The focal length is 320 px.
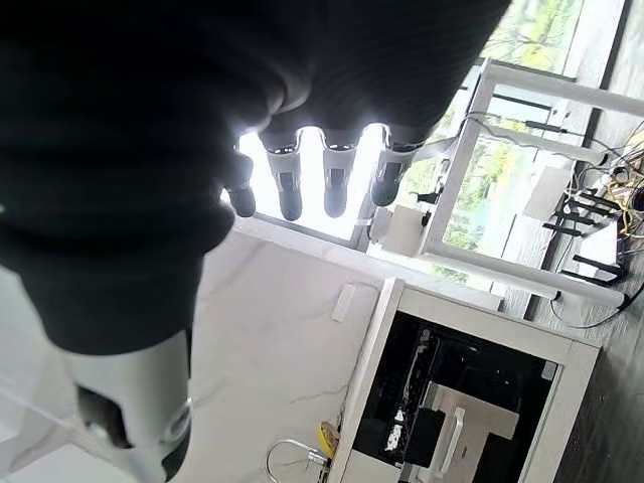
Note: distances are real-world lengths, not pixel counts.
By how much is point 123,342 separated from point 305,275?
1175 millimetres

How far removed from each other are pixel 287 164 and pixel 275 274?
1114mm

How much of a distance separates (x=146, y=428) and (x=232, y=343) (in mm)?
1227

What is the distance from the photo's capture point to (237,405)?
3.979ft

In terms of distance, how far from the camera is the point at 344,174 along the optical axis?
15.2 centimetres

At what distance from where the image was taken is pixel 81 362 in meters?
0.064

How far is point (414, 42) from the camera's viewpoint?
70 mm

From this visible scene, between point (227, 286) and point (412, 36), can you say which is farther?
point (227, 286)

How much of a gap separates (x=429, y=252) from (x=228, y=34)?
94.6 cm

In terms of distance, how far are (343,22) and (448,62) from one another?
29 mm

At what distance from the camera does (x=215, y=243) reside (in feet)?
0.242

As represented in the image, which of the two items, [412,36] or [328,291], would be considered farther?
[328,291]

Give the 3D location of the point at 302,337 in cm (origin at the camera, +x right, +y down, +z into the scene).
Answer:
(-1.8, 30.7, 121.5)

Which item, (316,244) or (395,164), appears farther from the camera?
(316,244)

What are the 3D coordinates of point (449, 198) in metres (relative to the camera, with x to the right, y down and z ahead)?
(0.418, -0.173, 0.934)

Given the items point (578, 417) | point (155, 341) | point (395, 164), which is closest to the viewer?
point (155, 341)

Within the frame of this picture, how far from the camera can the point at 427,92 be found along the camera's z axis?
0.085m

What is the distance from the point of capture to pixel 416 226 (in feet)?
3.308

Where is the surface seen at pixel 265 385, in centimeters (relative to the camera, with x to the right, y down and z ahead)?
(-16.0, 48.8, 121.0)

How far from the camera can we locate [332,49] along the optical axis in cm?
7.0

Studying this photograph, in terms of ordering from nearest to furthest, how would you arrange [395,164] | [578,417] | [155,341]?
[155,341], [395,164], [578,417]

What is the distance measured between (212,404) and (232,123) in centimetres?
134.7

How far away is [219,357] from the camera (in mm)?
1238
